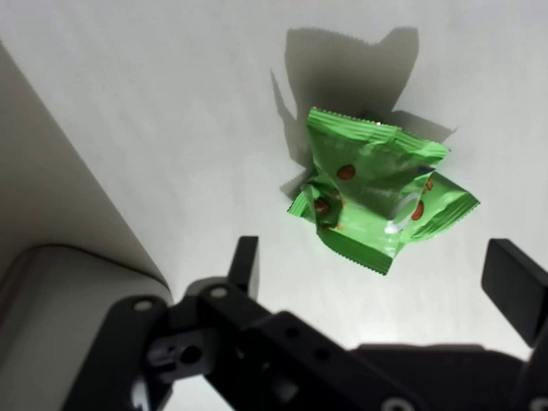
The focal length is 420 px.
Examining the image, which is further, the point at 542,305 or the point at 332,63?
the point at 332,63

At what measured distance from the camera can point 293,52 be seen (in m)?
0.244

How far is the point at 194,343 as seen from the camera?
0.115 m

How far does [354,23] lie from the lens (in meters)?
0.237

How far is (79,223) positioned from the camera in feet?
0.981

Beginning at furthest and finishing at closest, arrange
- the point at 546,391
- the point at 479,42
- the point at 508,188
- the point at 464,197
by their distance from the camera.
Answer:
the point at 508,188
the point at 464,197
the point at 479,42
the point at 546,391

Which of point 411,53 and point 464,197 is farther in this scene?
point 464,197

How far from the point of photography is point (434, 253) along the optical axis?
0.346 metres

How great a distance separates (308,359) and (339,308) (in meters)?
0.303

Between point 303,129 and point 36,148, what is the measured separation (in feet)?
0.545

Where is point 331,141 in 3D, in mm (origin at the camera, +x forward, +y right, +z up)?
(246, 34, 38)

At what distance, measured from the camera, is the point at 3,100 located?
247 millimetres

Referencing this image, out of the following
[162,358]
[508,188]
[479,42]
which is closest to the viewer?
[162,358]

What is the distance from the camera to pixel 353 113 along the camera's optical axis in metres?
0.269

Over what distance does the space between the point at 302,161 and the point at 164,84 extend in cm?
10.0

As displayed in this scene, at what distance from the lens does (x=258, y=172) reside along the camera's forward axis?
0.287 m

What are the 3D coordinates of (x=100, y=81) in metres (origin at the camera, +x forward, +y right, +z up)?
(0.245, -0.099, 0.071)

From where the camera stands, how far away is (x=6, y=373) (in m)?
0.232

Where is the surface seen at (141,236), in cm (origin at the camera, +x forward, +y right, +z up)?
(31.0, -9.7, -2.3)

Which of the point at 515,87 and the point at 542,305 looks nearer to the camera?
the point at 542,305

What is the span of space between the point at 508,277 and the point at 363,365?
0.088 meters

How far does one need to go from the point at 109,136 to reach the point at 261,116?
0.312 feet

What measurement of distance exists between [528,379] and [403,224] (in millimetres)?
196
